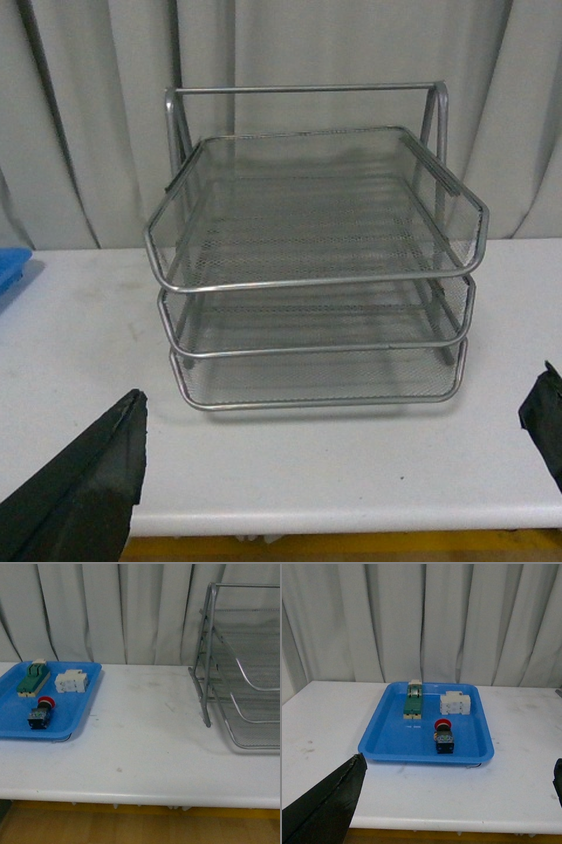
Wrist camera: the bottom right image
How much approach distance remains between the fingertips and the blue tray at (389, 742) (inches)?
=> It's 12.9 in.
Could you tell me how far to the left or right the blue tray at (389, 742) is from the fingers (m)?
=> Looks like 0.109 m to the left.
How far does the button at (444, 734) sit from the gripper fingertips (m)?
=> Roughly 0.382 m.
